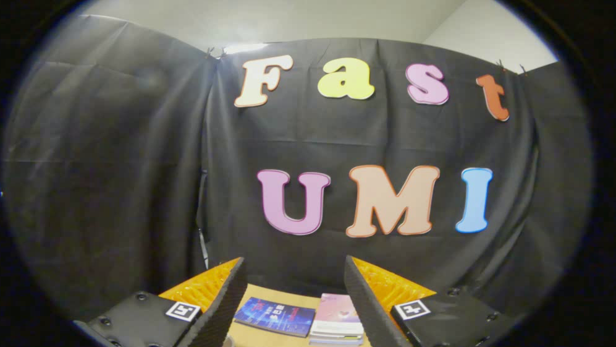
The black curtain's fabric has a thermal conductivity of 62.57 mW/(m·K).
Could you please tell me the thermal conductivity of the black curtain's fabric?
62.57 mW/(m·K)
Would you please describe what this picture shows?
An open gripper faces a table with booklets on it, in front of a black curtain decorated with colourful letters spelling "Fast UMI".
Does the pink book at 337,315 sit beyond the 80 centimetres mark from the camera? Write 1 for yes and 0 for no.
0
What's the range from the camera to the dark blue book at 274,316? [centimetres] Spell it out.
fifty-one centimetres
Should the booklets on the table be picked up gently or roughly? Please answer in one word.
Gently
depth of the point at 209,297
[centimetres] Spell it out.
eight centimetres
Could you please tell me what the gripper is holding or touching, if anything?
The gripper is open and isn't holding anything.
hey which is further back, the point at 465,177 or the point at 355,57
the point at 355,57
